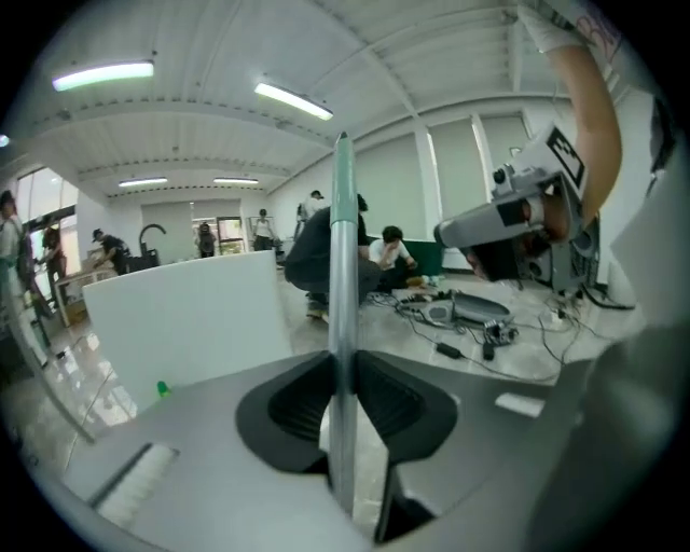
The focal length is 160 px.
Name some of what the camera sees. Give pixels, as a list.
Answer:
- handle (343, 270)

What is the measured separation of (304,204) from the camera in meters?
3.208

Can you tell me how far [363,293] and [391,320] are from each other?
29.5cm

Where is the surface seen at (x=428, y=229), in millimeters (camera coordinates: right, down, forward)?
(1433, -785, 2508)

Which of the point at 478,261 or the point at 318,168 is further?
the point at 318,168

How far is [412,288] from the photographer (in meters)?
1.788

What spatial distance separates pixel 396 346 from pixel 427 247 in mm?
1642

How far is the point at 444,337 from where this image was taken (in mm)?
846

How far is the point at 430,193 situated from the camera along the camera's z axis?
2357mm

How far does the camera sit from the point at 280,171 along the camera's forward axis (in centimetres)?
411.1

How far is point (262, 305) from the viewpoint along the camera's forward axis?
23.96 inches

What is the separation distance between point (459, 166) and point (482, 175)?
0.391 metres

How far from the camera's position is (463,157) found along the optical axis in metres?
1.940

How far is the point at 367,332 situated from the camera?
101.4 centimetres

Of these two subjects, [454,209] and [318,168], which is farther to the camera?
[318,168]

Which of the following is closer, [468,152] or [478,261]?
[478,261]

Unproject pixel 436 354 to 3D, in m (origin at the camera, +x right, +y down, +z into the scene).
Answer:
(0.478, 0.407, 0.728)

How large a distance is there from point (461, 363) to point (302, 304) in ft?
4.560
